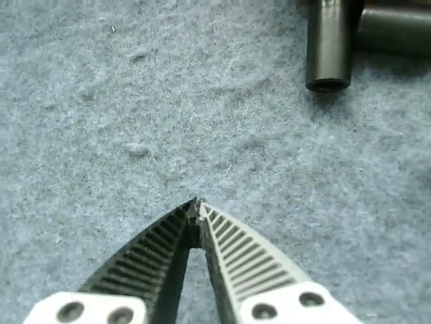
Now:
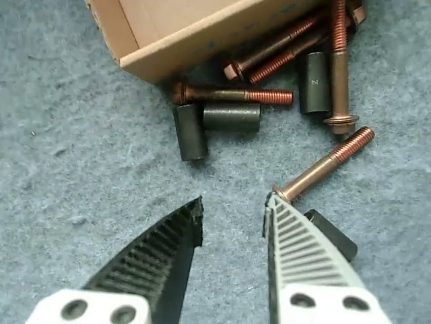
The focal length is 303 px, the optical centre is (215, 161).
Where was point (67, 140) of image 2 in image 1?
[151, 42]
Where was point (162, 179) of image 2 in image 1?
[265, 114]
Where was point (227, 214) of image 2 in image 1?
[356, 185]
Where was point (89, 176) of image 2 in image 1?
[166, 94]
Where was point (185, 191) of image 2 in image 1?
[295, 138]
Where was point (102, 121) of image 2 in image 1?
[202, 23]
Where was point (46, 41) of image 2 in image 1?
out of view
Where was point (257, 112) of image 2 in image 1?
out of view
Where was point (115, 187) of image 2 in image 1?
[197, 115]
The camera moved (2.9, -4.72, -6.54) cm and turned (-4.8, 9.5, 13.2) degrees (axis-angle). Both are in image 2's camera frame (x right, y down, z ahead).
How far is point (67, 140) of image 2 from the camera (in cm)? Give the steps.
In image 1: (151, 42)
Lens distortion: small
Corrected for the turn = (151, 42) rotated by (4.8, -9.5, -13.2) degrees = (61, 29)
Disparity in y = 29 − 140 = -111 px
Pixels from centre = 29 − 161 = -132 px
Depth = (focal length × move down − pixels from centre × move ahead) ÷ disparity = (303 × (-4.72) − (-132) × (-6.54)) ÷ (-111) = (-1430.16 − 863.28) ÷ (-111) = -2293.44 ÷ (-111) = 20.7 cm
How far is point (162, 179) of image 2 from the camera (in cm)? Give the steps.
In image 1: (265, 114)
Lens distortion: small
Corrected for the turn = (265, 114) rotated by (4.8, -9.5, -13.2) degrees = (200, 84)
Disparity in y = 84 − 179 = -95 px
Pixels from centre = 84 − 161 = -77 px
Depth = (focal length × move down − pixels from centre × move ahead) ÷ disparity = (303 × (-4.72) − (-77) × (-6.54)) ÷ (-95) = (-1430.16 − 503.58) ÷ (-95) = -1933.74 ÷ (-95) = 20.4 cm
